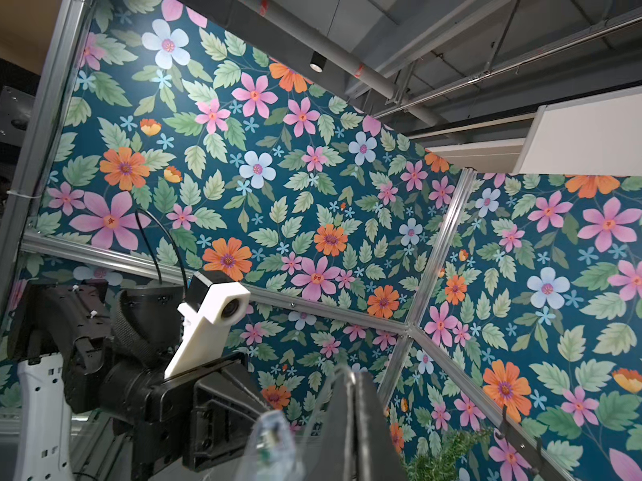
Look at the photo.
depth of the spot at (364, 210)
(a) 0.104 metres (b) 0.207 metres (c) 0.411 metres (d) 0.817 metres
d
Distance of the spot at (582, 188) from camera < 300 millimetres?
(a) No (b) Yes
a
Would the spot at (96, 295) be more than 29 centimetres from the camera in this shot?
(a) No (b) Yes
b
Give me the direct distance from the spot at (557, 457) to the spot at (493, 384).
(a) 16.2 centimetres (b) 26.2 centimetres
a
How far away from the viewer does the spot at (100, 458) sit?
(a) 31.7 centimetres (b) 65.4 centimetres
b
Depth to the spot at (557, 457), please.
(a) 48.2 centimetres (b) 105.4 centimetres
a
